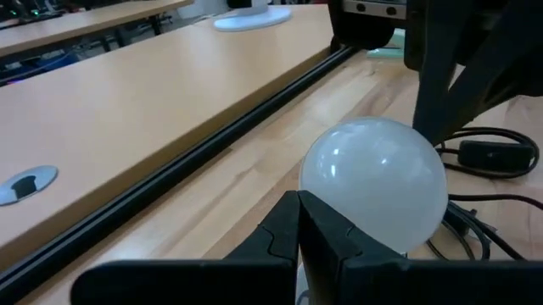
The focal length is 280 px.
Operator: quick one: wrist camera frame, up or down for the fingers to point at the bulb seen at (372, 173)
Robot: Up
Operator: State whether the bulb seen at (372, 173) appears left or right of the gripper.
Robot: Right
